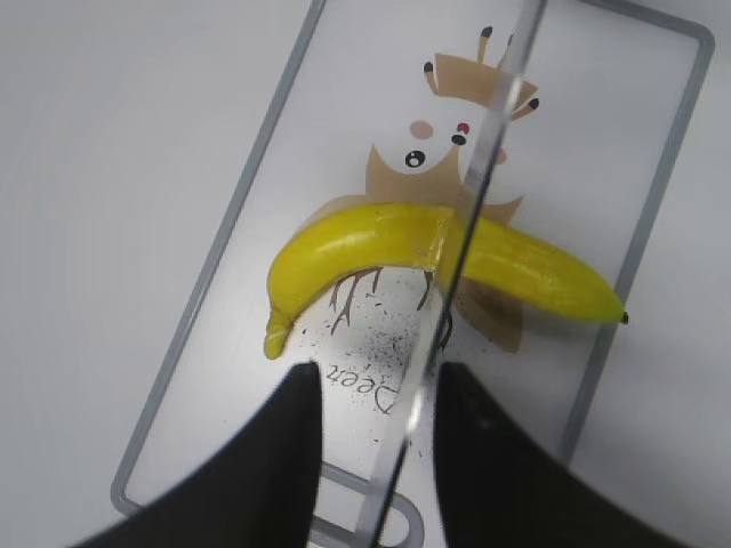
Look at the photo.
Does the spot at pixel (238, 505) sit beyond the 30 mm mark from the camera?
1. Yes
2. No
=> 1.
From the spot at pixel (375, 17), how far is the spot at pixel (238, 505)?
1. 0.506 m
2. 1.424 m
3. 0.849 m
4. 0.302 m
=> 4.
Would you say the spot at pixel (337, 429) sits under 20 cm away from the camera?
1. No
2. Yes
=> 1.
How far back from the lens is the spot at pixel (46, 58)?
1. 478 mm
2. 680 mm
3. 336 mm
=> 3.
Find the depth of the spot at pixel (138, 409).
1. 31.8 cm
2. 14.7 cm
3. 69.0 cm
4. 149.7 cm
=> 1.
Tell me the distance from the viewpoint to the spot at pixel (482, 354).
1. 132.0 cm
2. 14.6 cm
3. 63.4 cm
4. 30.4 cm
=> 4.
